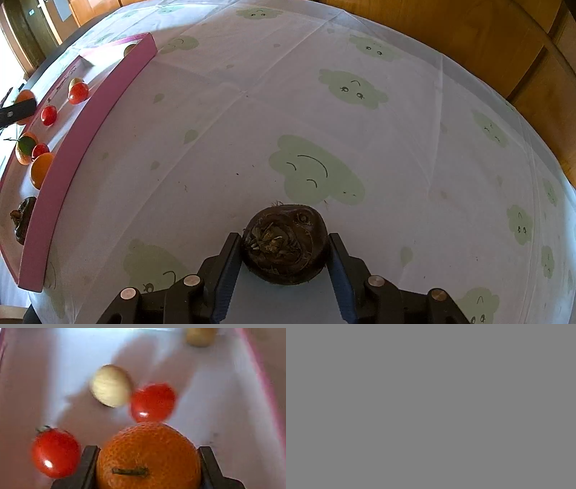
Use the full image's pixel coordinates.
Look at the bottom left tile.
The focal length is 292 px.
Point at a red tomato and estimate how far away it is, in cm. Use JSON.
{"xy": [153, 402], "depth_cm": 17.7}
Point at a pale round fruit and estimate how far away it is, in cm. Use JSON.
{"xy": [111, 385], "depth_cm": 17.8}
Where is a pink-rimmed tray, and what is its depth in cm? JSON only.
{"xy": [263, 378], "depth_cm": 20.1}
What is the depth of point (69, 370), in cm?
20.4
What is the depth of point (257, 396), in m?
0.204
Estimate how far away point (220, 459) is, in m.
0.187
